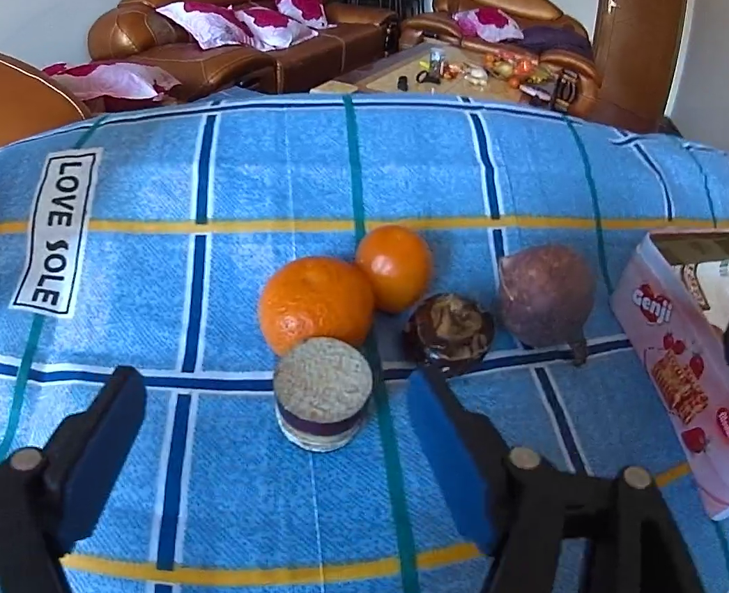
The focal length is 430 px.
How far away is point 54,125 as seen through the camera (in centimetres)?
62.0

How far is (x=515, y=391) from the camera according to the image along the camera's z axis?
7.04 inches

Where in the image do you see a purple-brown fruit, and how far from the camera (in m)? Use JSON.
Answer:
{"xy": [546, 295], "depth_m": 0.171}

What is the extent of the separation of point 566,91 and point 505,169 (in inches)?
119.38

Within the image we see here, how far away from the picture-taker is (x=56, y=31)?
4.582 ft

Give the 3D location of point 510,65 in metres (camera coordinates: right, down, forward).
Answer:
(0.707, -0.996, 1.641)

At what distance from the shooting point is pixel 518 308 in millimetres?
179

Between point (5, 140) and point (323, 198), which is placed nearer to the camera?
point (323, 198)

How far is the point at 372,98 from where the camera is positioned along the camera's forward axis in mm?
239

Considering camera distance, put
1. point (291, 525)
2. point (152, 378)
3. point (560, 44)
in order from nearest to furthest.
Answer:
point (291, 525) → point (152, 378) → point (560, 44)

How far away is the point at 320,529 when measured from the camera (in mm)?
131

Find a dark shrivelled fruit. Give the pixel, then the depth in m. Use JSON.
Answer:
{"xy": [449, 326], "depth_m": 0.173}

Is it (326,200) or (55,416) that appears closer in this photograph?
(55,416)

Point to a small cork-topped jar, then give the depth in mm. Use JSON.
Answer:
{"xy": [323, 393], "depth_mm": 138}

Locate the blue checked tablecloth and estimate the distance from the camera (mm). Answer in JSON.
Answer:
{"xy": [219, 517], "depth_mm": 127}

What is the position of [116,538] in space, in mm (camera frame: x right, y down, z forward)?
(-78, 85, 109)

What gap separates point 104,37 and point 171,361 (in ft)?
7.428

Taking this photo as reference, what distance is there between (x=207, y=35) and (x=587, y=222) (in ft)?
6.543

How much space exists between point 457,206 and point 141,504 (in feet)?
0.673

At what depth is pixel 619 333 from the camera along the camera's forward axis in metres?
0.211

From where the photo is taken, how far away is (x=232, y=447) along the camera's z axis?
0.147m
